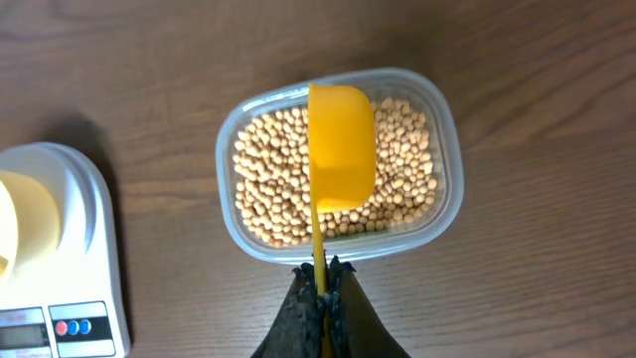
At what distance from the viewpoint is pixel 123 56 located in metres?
0.335

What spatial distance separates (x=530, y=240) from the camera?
24.9 cm

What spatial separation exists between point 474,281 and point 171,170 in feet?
0.948

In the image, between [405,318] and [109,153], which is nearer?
[405,318]

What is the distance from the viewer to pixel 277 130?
0.747 feet

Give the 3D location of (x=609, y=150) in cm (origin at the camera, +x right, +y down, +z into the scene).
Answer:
(22.3, -2.0, 24.1)

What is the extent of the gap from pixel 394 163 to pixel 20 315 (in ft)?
1.279

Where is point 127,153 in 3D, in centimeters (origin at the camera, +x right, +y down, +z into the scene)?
(-19.1, -2.4, 32.7)

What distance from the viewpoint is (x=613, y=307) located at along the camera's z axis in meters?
0.236

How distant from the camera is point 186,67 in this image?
31.8cm

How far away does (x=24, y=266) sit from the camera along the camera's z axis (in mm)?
258

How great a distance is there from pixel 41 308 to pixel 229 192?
25.8cm

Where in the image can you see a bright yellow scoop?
(341, 144)

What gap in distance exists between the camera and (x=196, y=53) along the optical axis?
0.317 meters

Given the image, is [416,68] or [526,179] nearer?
[526,179]

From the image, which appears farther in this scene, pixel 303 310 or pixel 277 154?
pixel 277 154

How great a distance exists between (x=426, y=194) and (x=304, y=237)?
0.292 feet

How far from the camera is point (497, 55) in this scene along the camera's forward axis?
262 millimetres
